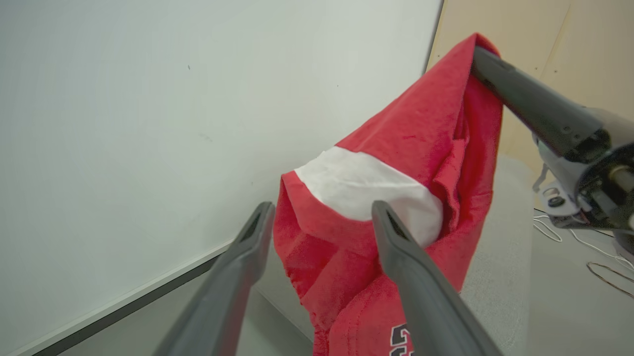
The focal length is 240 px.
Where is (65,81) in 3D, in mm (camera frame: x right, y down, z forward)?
(-431, -183, 390)

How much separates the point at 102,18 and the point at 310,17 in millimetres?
536

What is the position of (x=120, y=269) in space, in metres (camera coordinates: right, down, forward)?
(-0.480, 0.201, 0.572)

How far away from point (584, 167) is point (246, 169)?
741mm

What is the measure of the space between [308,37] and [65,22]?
0.58m

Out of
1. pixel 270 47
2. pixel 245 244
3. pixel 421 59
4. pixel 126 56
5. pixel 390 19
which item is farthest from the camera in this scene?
pixel 421 59

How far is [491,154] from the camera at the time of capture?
0.14 meters

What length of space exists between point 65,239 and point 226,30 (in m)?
0.57

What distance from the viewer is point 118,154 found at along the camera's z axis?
488mm

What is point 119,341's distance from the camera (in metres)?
0.57

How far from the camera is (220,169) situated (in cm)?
68.8

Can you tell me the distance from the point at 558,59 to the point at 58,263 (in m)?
1.93

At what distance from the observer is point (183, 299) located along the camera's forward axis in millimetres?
681

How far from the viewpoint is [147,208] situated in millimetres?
573

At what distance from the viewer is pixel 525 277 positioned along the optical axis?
1.444 feet

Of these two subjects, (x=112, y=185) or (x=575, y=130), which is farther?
(x=112, y=185)

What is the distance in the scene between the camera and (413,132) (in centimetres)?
13.4

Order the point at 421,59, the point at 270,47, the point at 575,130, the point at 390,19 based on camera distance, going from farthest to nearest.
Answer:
the point at 421,59, the point at 390,19, the point at 270,47, the point at 575,130

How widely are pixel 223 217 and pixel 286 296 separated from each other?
35.4 centimetres

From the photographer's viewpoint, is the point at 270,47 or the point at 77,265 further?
the point at 270,47

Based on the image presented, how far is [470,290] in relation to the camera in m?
0.39

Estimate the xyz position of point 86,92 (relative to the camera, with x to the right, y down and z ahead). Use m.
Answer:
(-0.416, -0.172, 0.417)

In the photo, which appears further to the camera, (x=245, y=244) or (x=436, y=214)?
(x=436, y=214)
